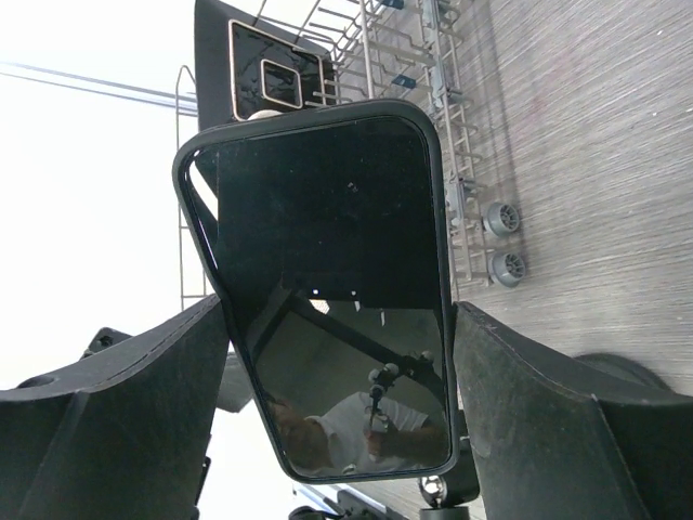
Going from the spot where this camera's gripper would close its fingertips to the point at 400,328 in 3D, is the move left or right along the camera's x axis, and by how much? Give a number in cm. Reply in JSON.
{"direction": "right", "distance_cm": 2.0}

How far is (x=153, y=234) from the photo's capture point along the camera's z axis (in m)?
0.776

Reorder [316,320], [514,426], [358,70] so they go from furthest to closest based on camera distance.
[358,70] > [316,320] > [514,426]

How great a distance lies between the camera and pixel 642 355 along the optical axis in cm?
30.1

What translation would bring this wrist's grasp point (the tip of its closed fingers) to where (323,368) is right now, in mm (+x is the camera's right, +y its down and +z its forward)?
(-6, 20, -2)

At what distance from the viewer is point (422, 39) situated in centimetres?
52.2

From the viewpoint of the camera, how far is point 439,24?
39.3 cm

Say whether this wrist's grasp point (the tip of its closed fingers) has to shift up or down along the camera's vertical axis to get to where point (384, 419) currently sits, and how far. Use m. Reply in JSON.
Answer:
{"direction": "down", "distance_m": 0.042}

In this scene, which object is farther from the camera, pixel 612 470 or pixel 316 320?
pixel 316 320

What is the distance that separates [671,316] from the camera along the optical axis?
11.27 inches

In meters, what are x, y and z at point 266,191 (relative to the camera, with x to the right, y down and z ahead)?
(-0.023, -0.019, 0.120)

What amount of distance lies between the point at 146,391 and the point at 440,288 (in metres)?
0.086

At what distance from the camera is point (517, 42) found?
0.407 meters

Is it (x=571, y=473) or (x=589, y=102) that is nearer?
(x=571, y=473)

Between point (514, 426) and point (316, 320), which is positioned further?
point (316, 320)

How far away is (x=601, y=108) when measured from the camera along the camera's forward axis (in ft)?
1.094

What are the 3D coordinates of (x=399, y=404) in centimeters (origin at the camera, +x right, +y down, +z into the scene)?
(1.9, 5.3, 15.5)

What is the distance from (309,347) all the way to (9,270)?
0.737 meters

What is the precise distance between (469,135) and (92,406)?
0.451m

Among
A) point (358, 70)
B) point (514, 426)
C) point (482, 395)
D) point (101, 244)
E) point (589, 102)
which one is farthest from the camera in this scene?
point (101, 244)

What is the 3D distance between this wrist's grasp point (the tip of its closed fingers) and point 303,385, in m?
0.030

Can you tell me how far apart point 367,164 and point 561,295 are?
12.01 inches

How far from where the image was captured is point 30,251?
68.2 cm

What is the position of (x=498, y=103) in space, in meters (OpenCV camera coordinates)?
(0.151, -0.157, 0.424)

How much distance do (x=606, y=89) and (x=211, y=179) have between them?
33.9 cm

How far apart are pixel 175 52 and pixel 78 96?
206 millimetres

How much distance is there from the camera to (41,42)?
67.4cm
